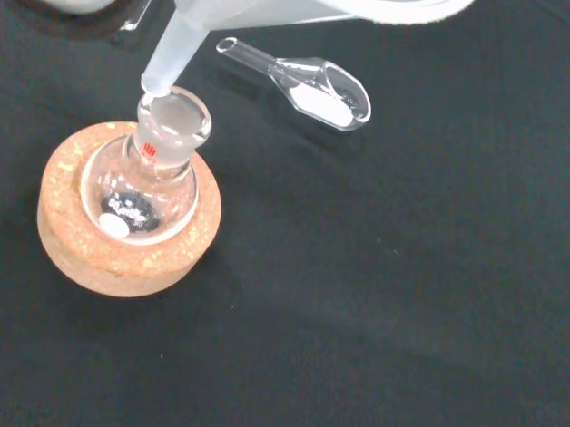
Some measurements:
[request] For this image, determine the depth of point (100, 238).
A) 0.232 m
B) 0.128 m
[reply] A
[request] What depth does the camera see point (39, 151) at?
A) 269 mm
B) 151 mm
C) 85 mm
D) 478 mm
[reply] A
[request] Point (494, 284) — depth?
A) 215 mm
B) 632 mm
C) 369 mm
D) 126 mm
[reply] C
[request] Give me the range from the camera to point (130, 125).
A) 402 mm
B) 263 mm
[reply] B
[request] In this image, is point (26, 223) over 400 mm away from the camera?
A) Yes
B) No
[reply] B
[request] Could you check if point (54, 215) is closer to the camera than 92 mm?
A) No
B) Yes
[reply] A
